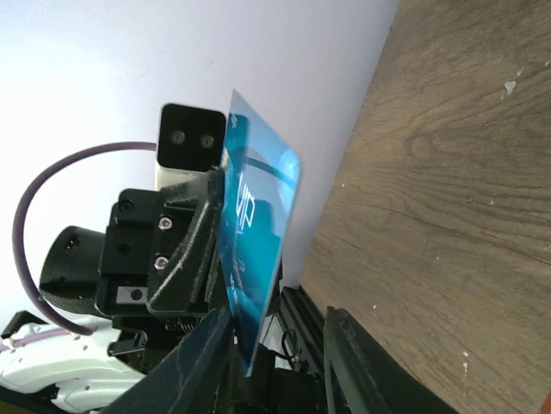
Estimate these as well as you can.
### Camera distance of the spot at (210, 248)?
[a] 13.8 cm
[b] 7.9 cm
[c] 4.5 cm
a

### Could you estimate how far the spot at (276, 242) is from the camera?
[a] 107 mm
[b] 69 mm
b

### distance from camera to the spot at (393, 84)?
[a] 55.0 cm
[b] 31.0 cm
a

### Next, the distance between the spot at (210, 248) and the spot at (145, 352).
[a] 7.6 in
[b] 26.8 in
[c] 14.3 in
a

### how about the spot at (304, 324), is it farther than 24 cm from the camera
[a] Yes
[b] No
a

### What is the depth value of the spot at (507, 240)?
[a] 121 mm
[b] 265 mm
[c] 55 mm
b

